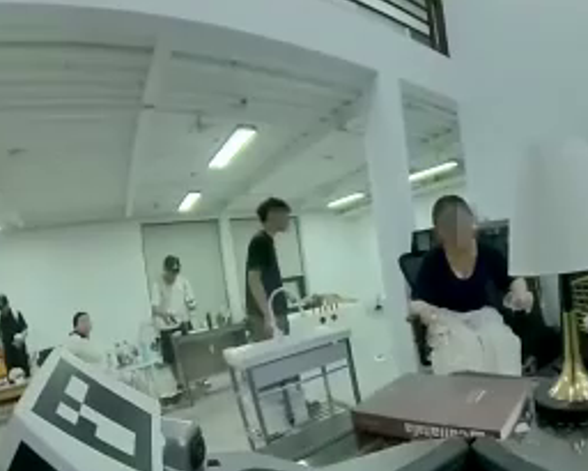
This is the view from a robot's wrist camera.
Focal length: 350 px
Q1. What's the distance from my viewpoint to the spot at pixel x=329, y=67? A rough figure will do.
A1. I'd say 8 feet.

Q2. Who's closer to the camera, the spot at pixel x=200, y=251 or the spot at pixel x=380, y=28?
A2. Looks like the spot at pixel x=380, y=28.

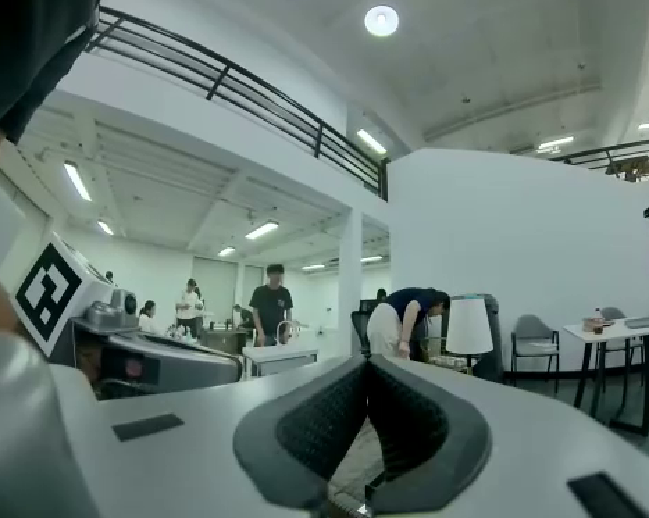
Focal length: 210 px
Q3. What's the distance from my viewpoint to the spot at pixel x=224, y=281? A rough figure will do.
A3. I'd say 21 feet.

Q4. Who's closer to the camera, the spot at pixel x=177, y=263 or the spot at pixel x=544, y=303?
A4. Looks like the spot at pixel x=544, y=303.

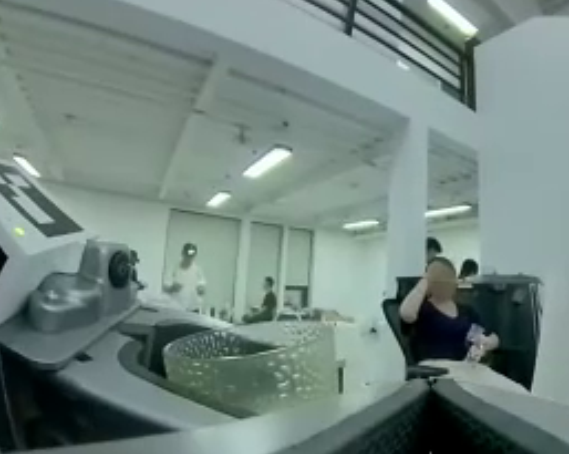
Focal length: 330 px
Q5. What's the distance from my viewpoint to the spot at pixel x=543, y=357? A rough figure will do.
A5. I'd say 1 foot.

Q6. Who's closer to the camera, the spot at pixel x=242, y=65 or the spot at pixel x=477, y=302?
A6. Looks like the spot at pixel x=477, y=302.

